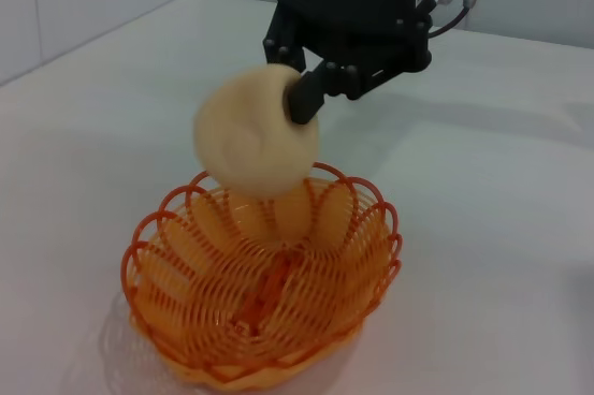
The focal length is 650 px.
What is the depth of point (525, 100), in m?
0.655
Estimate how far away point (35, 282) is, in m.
0.353
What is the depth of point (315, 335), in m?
0.318
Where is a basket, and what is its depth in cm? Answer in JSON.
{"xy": [245, 288], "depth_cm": 34.3}
